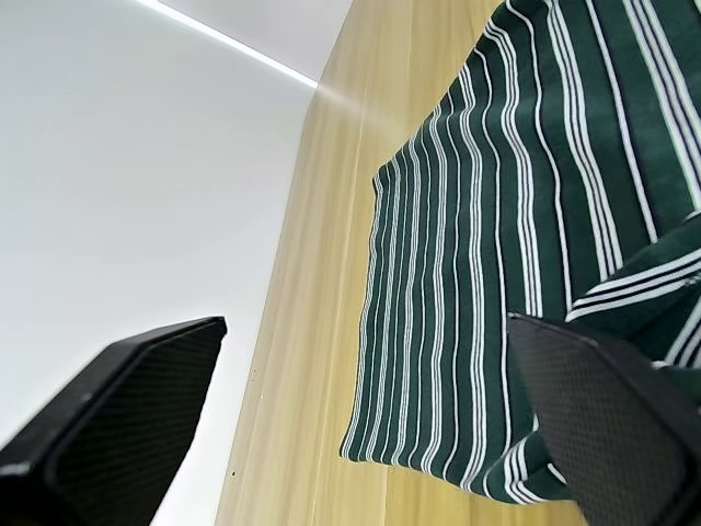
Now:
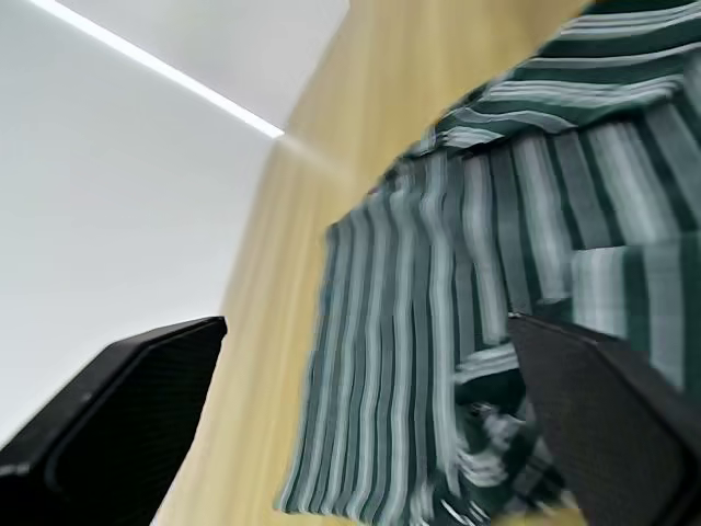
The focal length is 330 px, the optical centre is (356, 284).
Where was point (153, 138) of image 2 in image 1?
[196, 106]
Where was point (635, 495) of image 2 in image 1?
on the gripper
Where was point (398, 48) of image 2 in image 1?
out of view
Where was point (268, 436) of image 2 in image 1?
[329, 388]
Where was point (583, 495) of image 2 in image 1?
on the gripper
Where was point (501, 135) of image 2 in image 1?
moved
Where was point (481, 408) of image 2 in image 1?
hidden
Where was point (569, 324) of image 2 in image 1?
on the gripper
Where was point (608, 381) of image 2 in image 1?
on the gripper
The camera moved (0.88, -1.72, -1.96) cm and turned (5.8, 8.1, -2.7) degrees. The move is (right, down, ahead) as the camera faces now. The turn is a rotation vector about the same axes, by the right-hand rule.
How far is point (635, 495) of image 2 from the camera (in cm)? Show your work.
Match in image 1: it moves with the camera, so can't triangulate
Depth by eye ≈ 5.4 cm
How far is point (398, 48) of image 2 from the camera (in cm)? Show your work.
Match in image 1: out of view, so can't triangulate
Depth by eye ≈ 38.3 cm
